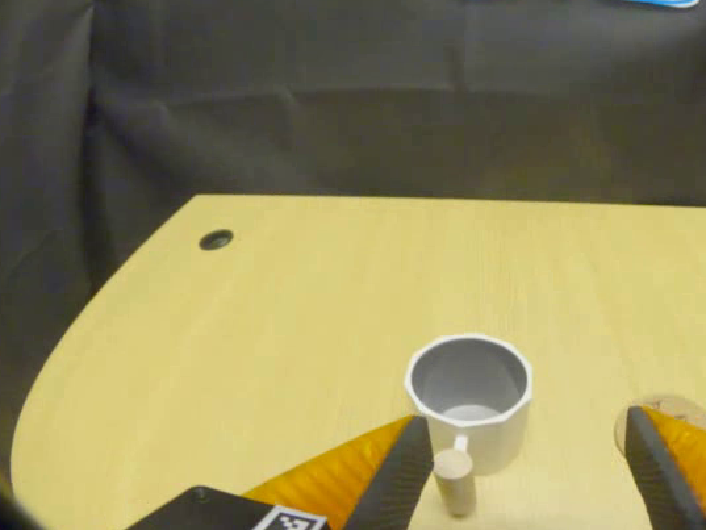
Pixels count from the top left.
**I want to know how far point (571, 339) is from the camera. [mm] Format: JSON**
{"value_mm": 368}

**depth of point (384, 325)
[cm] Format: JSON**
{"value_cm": 43.4}

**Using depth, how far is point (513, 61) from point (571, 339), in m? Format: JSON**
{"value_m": 0.475}

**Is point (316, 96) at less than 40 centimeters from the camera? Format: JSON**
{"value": false}

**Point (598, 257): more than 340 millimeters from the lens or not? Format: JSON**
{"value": true}

